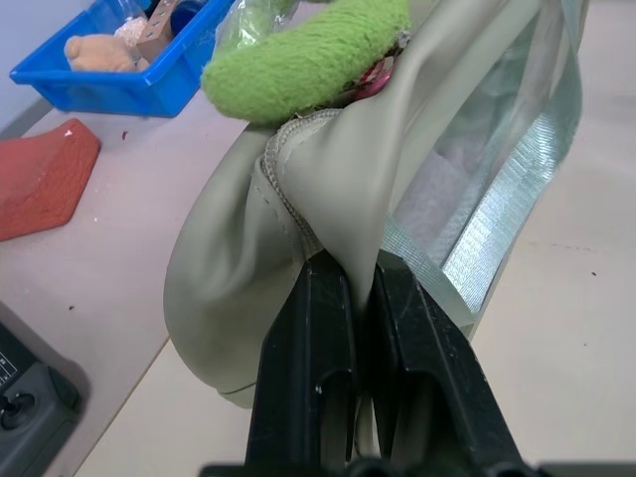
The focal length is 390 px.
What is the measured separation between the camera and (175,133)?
1.382 ft

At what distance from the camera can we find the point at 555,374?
0.638 ft

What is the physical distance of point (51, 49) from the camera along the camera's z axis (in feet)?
1.676

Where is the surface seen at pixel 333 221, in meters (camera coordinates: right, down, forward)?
(0.003, -0.004, 0.076)

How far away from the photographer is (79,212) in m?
0.388

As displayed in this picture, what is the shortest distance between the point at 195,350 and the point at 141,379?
0.184m

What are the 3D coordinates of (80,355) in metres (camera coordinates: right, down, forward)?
(-0.173, 0.085, 0.283)

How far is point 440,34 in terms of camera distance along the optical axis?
95 millimetres

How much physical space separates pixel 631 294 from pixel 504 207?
0.121 metres

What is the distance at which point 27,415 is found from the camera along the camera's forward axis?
22.3cm

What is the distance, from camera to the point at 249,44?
4.14 inches

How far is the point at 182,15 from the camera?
0.483m

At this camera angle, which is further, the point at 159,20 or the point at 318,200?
the point at 159,20

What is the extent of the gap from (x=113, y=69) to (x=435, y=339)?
50.7 centimetres

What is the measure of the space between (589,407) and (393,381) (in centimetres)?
17.9

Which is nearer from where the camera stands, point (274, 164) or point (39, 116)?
point (274, 164)

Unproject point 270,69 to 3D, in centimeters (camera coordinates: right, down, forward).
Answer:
(-1.1, -4.2, 9.5)

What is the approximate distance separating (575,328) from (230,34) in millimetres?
215

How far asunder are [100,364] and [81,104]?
1.170ft

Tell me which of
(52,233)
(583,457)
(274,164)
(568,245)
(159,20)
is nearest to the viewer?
(274,164)

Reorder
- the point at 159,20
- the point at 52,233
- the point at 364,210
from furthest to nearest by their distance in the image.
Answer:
the point at 159,20, the point at 52,233, the point at 364,210

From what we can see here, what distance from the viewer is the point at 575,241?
23.1cm

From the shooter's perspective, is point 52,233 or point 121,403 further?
point 52,233
